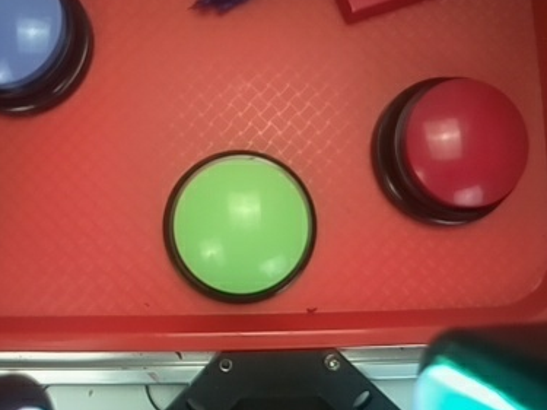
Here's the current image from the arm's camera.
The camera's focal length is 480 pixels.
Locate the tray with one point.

x=238, y=326

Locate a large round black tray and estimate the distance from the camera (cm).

I don't see a large round black tray.

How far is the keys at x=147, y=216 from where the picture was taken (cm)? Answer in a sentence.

I'd need a view that shows the keys, and this one doesn't.

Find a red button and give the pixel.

x=464, y=140

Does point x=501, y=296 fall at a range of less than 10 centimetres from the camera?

no

